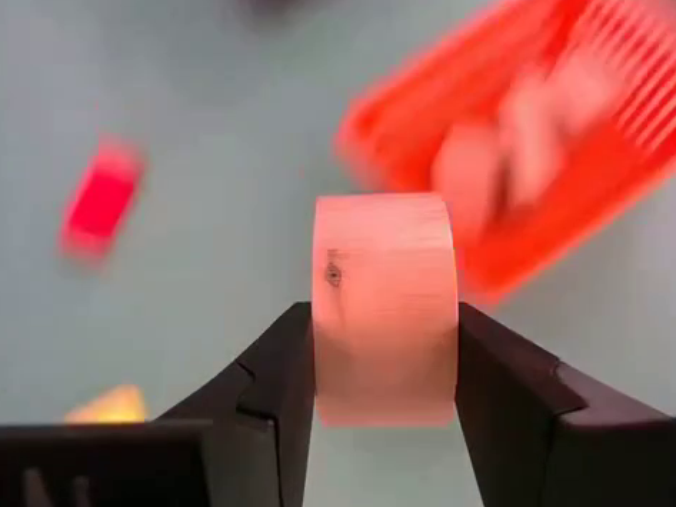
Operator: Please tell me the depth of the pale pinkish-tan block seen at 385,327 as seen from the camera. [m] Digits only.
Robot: 0.09
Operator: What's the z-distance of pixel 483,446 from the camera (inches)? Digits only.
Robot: 3
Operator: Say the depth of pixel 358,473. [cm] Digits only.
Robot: 23
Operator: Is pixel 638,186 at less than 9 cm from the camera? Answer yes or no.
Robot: no
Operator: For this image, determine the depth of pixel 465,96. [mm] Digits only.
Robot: 260
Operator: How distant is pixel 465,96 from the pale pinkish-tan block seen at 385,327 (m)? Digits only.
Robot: 0.21
